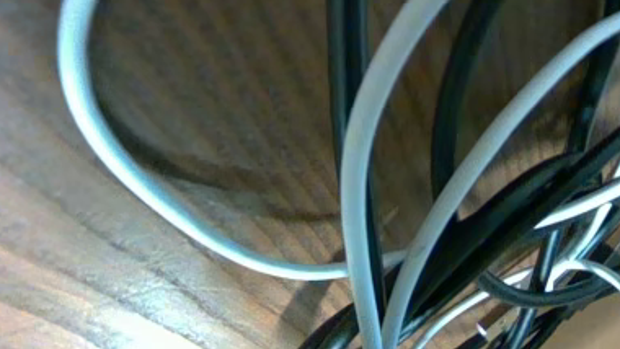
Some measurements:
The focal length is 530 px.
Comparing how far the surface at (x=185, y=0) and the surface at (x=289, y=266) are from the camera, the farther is the surface at (x=289, y=266).
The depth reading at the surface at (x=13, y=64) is 6.5 cm.
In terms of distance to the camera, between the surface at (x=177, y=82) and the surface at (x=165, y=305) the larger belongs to the surface at (x=165, y=305).
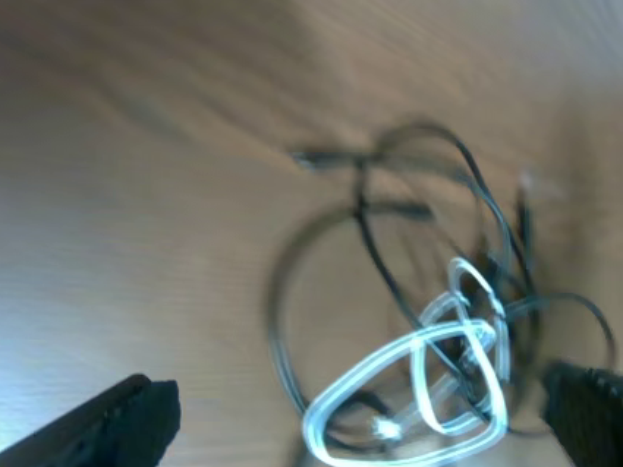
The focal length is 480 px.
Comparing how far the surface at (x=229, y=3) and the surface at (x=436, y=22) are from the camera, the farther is the surface at (x=436, y=22).
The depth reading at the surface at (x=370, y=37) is 27.7 cm.
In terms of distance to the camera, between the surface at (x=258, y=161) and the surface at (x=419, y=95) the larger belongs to the surface at (x=419, y=95).
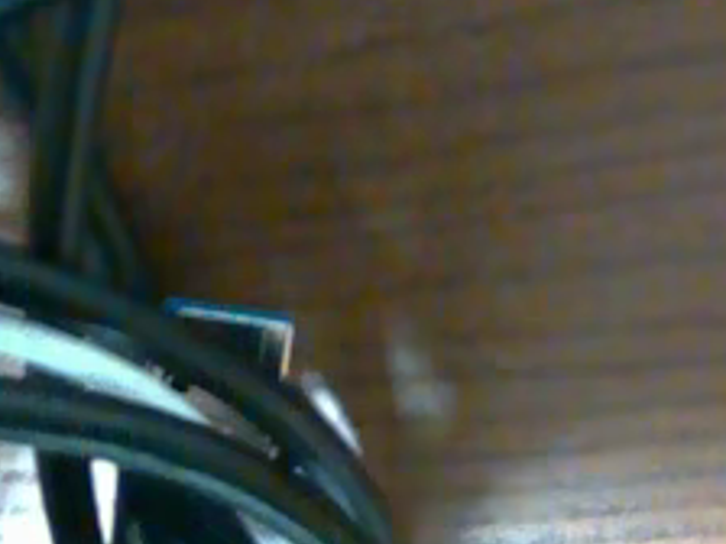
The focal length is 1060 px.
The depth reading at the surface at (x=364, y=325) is 9.7 cm.
